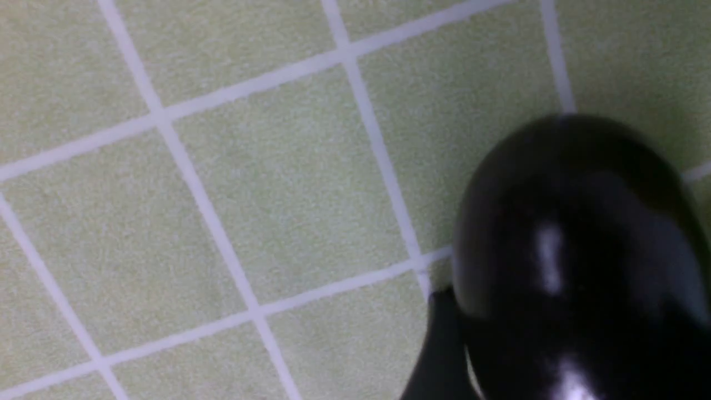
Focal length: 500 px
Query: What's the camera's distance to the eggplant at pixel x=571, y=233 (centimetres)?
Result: 8.2 cm
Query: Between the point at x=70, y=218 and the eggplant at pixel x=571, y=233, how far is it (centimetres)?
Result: 9.8 cm
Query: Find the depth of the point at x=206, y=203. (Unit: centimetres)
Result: 10.7 cm
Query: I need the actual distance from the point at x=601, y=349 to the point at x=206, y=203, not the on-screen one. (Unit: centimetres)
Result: 8.0 cm
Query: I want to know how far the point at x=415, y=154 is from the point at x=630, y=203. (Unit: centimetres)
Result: 4.3 cm
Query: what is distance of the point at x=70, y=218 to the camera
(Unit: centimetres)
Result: 10.6 cm
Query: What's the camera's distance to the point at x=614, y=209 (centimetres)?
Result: 8.1 cm
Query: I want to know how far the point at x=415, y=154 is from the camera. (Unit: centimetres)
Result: 10.7 cm
